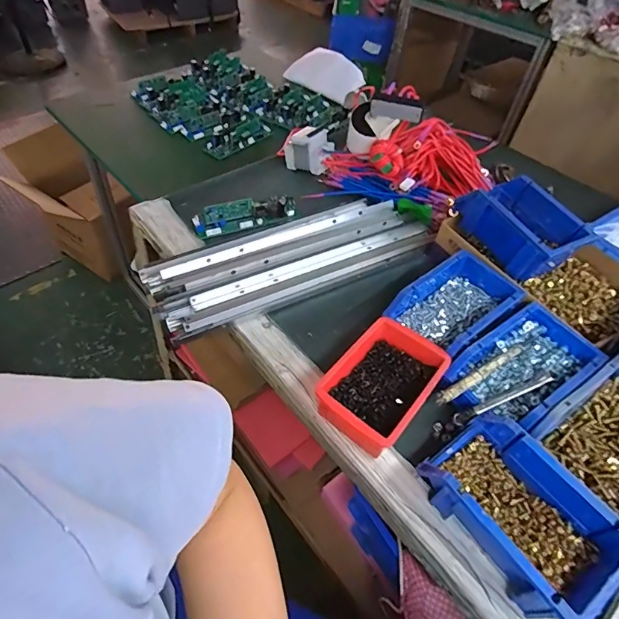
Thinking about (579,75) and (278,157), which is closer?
(278,157)

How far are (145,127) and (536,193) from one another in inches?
35.45

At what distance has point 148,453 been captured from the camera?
211mm

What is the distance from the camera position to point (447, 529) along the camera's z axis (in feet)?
1.489

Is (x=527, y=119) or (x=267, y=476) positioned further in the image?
(x=527, y=119)

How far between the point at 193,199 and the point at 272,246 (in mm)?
198

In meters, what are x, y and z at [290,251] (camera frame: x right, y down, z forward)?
(-0.031, -0.089, 0.641)

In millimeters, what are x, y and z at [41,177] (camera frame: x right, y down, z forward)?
(-931, -459, 1397)

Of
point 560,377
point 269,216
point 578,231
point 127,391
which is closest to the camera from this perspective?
point 127,391

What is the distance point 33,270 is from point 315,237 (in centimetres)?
145.1

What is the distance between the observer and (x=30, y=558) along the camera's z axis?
0.133 metres

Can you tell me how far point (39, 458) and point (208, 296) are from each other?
0.431 m

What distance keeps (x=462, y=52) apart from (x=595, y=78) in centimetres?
112.3

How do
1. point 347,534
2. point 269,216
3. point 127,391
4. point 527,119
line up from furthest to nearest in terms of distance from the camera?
point 527,119, point 347,534, point 269,216, point 127,391

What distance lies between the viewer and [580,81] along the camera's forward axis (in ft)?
4.787

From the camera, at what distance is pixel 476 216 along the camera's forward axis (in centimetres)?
63.4

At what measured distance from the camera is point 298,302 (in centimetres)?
61.0

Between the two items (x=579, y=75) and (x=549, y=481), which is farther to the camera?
(x=579, y=75)

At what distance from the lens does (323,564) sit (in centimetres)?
80.4

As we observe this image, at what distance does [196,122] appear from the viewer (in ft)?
3.225

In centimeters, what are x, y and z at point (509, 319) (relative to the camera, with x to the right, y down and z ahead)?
(24.5, 1.1, 55.1)

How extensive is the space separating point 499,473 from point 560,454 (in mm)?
73

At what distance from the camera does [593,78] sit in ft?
4.655
